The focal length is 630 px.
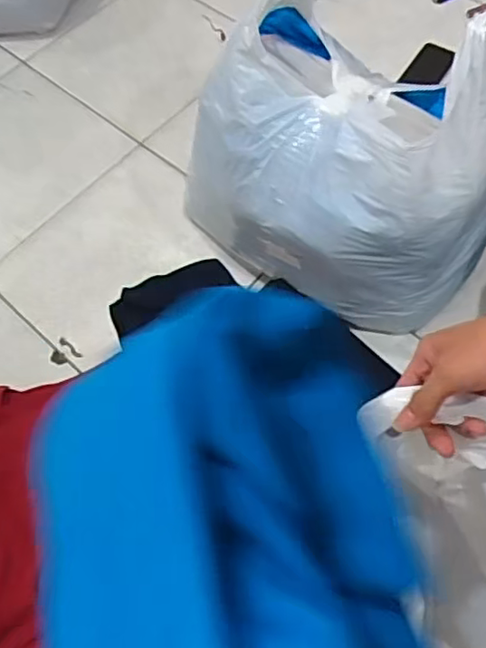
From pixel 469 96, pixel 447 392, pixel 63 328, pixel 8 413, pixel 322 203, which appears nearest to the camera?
pixel 447 392

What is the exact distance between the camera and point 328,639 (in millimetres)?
154

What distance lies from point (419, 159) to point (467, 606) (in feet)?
1.57

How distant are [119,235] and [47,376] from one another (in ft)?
0.88

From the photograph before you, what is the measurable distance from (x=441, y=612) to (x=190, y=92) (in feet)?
3.29

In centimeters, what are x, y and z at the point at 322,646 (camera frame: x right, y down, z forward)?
(1.9, 7.3, 15.3)

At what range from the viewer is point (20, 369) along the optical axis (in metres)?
1.05

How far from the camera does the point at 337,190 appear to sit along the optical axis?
2.575 ft

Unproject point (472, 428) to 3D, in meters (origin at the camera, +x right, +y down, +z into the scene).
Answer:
(0.175, 0.078, 0.480)

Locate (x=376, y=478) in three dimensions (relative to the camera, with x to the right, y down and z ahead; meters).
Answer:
(0.041, 0.047, 0.197)

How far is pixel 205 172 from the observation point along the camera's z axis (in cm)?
91.4

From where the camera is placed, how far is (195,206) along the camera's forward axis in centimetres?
104.2

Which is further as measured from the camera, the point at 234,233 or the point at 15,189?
the point at 15,189

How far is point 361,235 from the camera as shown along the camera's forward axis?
0.80 meters

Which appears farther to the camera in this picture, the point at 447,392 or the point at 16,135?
the point at 16,135

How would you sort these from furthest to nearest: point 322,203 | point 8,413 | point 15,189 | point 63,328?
1. point 15,189
2. point 63,328
3. point 8,413
4. point 322,203

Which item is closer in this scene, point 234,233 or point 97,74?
point 234,233

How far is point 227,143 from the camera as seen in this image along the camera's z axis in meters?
0.84

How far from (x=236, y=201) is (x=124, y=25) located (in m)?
0.68

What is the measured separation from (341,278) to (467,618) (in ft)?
1.42

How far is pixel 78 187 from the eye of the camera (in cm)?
117.3

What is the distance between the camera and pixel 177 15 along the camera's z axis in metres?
1.32
